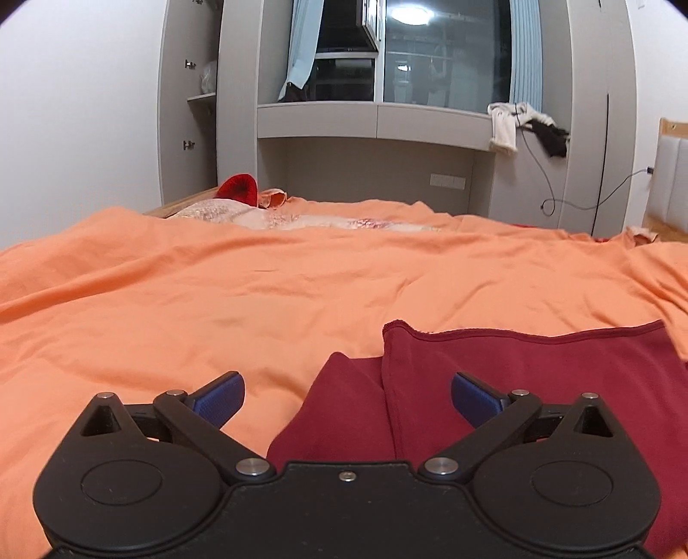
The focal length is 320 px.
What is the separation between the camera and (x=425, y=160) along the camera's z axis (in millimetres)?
2043

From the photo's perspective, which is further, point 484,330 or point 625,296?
point 625,296

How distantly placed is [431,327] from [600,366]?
197 millimetres

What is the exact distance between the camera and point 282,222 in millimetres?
834

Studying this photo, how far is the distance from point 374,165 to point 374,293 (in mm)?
1929

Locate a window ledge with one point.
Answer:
(370,118)

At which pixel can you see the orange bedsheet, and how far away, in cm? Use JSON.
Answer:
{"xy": [215, 283], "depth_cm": 39.3}

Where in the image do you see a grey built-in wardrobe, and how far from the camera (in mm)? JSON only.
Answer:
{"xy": [588, 107], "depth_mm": 1243}

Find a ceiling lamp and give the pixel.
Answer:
(411, 15)

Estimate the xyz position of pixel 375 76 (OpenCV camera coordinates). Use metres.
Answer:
(0.180, -1.606, 1.947)

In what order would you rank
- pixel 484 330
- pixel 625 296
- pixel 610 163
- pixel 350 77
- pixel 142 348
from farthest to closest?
1. pixel 350 77
2. pixel 610 163
3. pixel 625 296
4. pixel 484 330
5. pixel 142 348

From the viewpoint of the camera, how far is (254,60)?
1419 millimetres

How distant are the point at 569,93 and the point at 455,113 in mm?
779

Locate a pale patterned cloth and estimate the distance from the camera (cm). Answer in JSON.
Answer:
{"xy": [275, 218], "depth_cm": 86.1}

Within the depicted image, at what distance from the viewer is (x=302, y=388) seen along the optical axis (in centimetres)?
22.8

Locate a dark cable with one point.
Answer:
(550, 184)

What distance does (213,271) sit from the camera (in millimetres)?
421

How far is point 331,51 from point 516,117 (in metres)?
1.448

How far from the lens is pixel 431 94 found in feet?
6.789

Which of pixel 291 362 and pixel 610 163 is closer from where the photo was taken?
pixel 291 362

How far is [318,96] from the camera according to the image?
2.132 m

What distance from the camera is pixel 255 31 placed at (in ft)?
4.352

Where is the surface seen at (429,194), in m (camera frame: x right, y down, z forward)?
(0.555, -0.717, 2.146)
